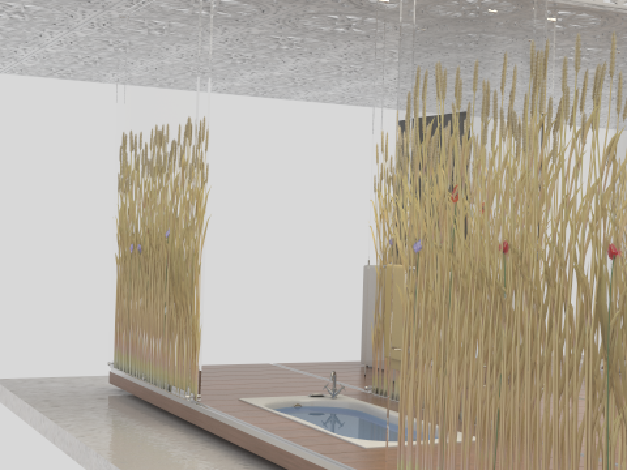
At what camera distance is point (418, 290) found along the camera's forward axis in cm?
453

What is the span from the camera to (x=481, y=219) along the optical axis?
414 centimetres

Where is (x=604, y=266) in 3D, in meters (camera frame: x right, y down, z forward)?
(0.89, 0.10, 3.51)

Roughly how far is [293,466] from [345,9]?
4.50m

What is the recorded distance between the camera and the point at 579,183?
143 inches

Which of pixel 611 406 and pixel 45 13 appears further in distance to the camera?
pixel 45 13

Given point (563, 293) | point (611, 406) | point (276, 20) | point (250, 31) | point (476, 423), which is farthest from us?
point (250, 31)

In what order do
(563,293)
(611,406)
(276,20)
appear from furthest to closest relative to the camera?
1. (276,20)
2. (563,293)
3. (611,406)

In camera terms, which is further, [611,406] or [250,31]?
[250,31]

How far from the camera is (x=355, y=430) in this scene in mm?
6409

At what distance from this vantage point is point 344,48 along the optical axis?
11.0 meters

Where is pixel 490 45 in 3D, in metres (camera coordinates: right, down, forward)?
(0.63, -0.68, 4.12)

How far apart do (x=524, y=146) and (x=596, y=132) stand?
38 centimetres

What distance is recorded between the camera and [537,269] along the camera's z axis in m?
3.82

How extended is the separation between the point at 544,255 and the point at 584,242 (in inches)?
8.5

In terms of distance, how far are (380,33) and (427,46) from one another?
3093 millimetres

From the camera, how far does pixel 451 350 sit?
14.1 ft

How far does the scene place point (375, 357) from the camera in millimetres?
7498

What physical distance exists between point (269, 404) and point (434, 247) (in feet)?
9.53

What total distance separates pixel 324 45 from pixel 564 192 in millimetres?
7327

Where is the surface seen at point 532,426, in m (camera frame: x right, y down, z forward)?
(0.73, 0.64, 3.82)

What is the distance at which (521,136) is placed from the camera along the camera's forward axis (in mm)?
3930

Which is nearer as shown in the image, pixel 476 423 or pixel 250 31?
pixel 476 423
